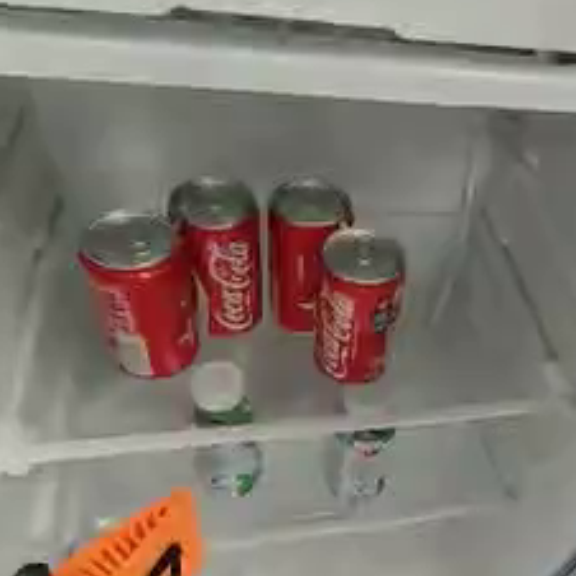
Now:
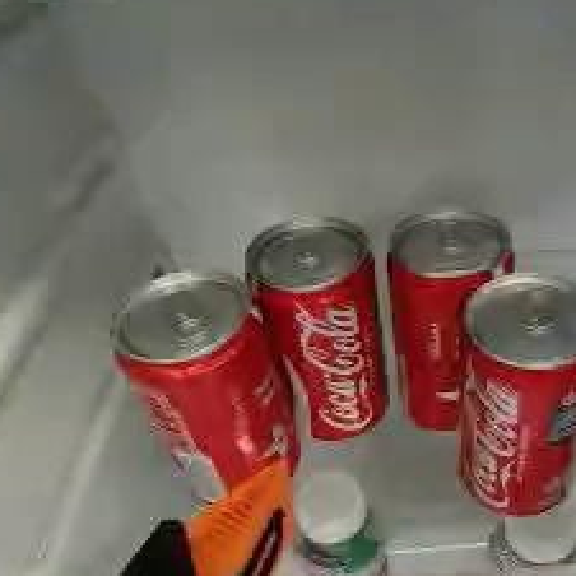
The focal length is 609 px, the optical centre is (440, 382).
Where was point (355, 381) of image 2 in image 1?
[243, 293]
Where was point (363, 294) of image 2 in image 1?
[252, 233]
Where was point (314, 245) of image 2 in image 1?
[220, 198]
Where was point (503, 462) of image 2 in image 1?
[343, 345]
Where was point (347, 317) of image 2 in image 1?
[241, 248]
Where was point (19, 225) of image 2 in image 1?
out of view
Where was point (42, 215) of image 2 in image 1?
out of view
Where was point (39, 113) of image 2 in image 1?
out of view
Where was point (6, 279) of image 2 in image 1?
out of view
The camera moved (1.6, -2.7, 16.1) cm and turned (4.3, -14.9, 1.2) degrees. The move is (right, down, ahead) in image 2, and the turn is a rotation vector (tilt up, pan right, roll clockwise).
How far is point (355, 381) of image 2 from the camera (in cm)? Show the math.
Same point in image 1: (243, 293)
Lens distortion: small
Without the rotation = (243, 293) rotated by (-4.3, 14.9, -1.2) degrees = (407, 345)
Parallax in x = 407 − 355 = 52 px
Pixels from centre = 407 − 440 = -33 px
Depth = (focal length × move right − pixels from centre × move ahead) / parallax = (609 × 1.6 − (-33) × 16.1) / 52 = (974.4 − (-531.3)) / 52 = 1505.7 / 52 = 29.0 cm
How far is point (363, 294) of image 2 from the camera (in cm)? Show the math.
Same point in image 1: (252, 233)
Lens distortion: small
Without the rotation = (252, 233) rotated by (-4.3, 14.9, -1.2) degrees = (415, 288)
Parallax in x = 415 − 363 = 52 px
Pixels from centre = 415 − 440 = -25 px
Depth = (focal length × move right − pixels from centre × move ahead) / parallax = (609 × 1.6 − (-25) × 16.1) / 52 = (974.4 − (-402.5)) / 52 = 1376.9 / 52 = 26.5 cm
